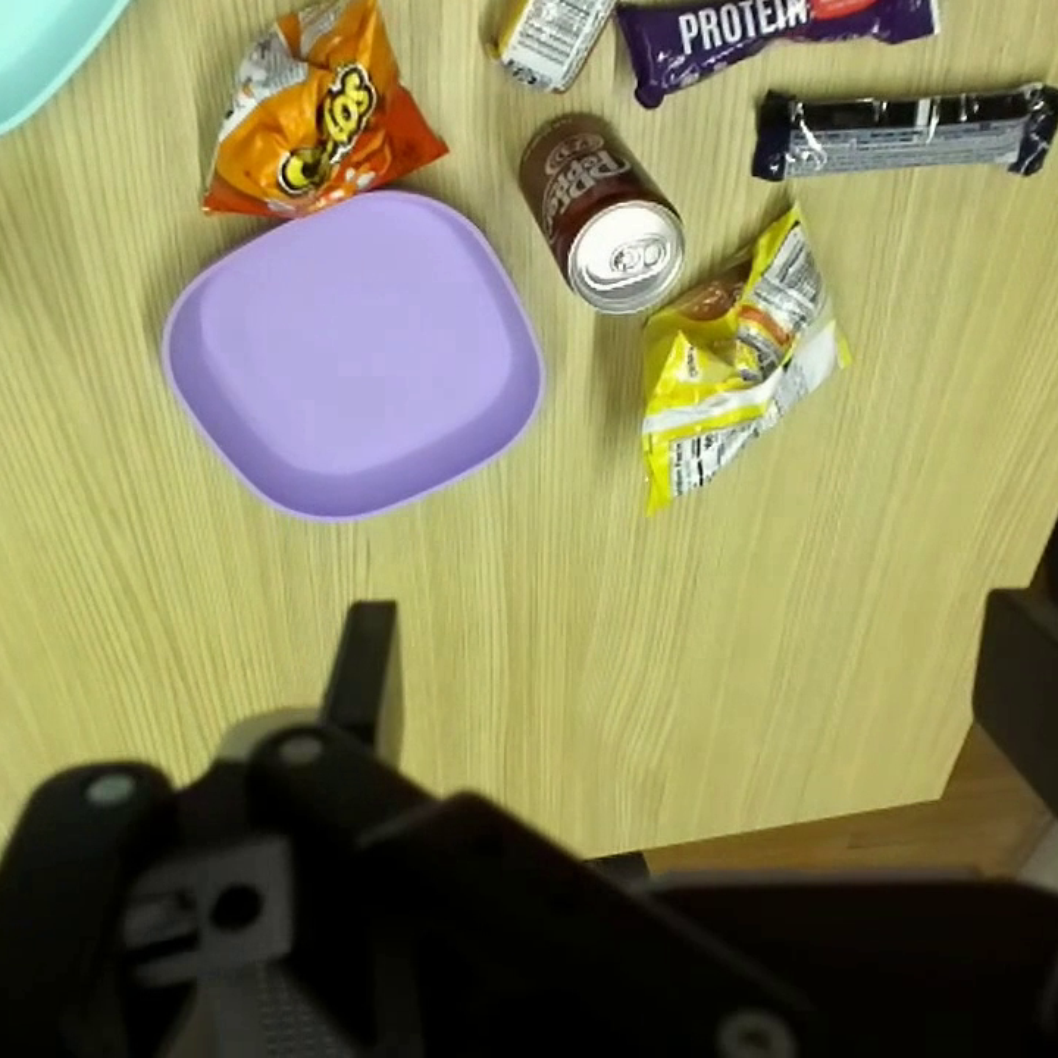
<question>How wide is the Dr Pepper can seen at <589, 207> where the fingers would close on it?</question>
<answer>52 mm wide.</answer>
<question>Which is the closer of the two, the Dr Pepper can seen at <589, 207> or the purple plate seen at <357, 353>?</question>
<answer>Looks like the Dr Pepper can.</answer>
